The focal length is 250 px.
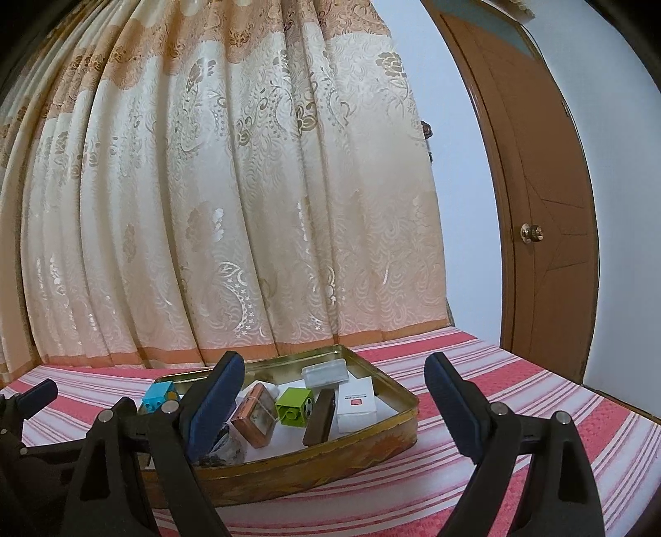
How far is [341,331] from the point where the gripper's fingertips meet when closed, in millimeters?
351

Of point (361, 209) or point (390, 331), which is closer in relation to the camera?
point (361, 209)

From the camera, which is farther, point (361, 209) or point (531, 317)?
point (531, 317)

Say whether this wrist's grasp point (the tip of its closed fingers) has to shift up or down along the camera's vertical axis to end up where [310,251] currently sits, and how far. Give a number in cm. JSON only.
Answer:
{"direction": "up", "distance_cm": 9.4}

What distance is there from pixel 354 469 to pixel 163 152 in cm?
62.9

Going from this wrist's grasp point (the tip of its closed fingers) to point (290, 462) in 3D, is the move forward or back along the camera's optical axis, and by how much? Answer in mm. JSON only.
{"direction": "forward", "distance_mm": 27}

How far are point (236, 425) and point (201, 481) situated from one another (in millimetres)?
84

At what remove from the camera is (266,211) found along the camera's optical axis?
0.437 meters

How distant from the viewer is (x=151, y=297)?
39.9 cm

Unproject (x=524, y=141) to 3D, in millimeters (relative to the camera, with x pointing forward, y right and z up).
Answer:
(573, 651, 489)

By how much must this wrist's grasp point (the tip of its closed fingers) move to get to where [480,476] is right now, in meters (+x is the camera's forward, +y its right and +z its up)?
(-0.087, 0.036, -0.012)

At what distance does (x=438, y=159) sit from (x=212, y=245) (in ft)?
1.833

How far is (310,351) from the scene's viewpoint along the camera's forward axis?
37.2 centimetres

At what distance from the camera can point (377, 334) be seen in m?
0.497

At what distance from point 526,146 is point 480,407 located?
3.098ft

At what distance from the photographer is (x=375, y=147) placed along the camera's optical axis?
1.382 feet

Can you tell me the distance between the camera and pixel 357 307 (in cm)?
46.8

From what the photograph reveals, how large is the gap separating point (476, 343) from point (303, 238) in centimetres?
37.5

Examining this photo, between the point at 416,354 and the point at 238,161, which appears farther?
the point at 238,161

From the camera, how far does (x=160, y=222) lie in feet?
1.259

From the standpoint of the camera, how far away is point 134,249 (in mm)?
384

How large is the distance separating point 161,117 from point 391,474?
2.343ft

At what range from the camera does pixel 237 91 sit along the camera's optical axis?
0.421 meters

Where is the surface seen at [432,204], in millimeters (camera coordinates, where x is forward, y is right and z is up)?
(456, 196, 159)

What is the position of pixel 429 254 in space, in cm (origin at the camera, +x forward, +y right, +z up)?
(47.9, 19.1, 6.1)
